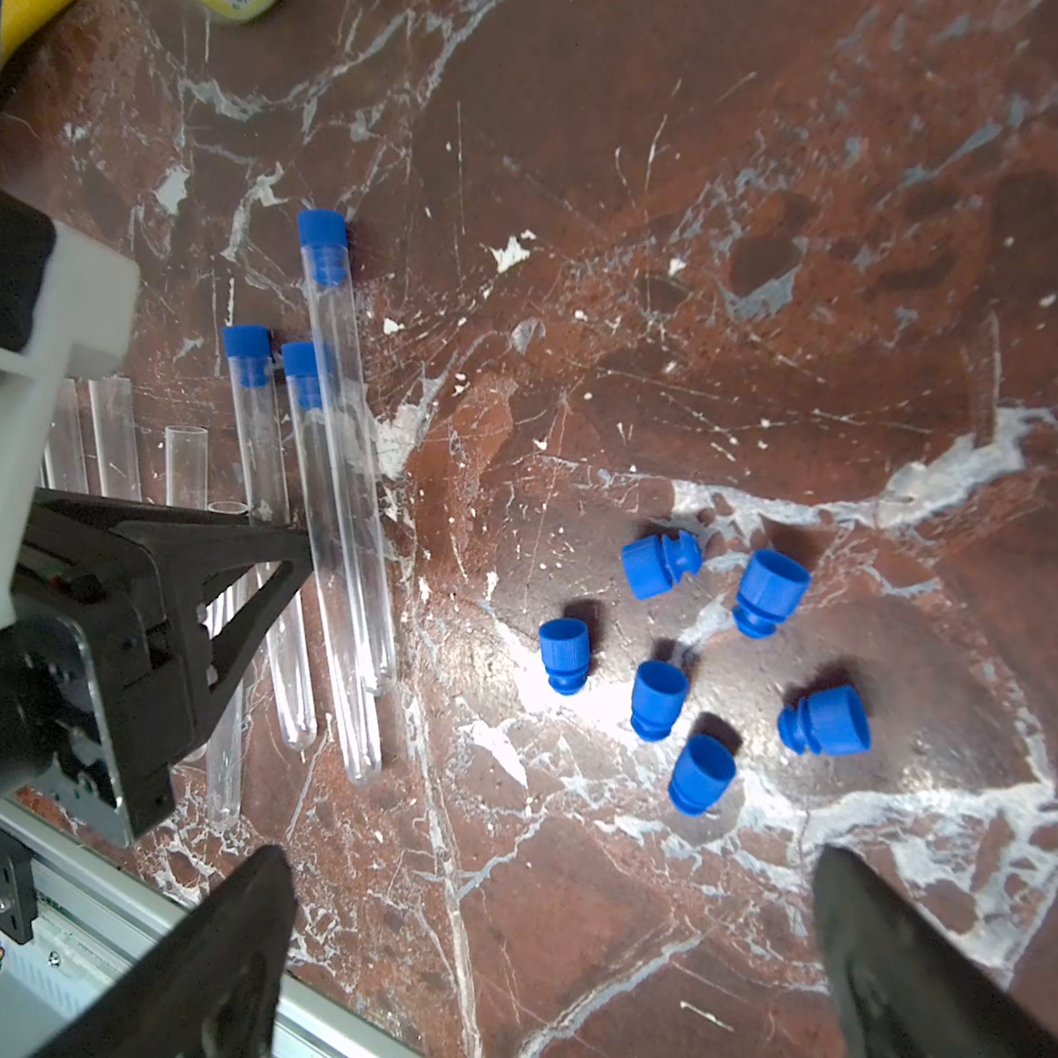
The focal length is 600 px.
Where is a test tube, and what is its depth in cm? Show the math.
Position in the image: (335, 578)
Endpoints: (303, 342), (366, 779)
Size in the image = √((366 - 303)² + (779 - 342)²) = 442 px
True size ≈ 15.9 cm
Depth = focal length · true size / size in the image = 600 · 15.9 / 442 = 21.6 cm
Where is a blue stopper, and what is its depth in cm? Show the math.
Position in the image: (776, 582)
Endpoints: (748, 635), (787, 557)
Size in the image = √((787 - 748)² + (635 - 557)²) = 87 px
True size ≈ 2.2 cm
Depth = focal length · true size / size in the image = 600 · 2.2 / 87 = 15.2 cm
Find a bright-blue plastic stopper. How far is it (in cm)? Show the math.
Position in the image: (823, 725)
Endpoints: (780, 736), (866, 716)
Size in the image = √((866 - 780)² + (736 - 716)²) = 88 px
True size ≈ 2.2 cm
Depth = focal length · true size / size in the image = 600 · 2.2 / 88 = 15.0 cm
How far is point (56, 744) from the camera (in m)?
0.15
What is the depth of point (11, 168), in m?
0.28
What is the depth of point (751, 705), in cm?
17.5
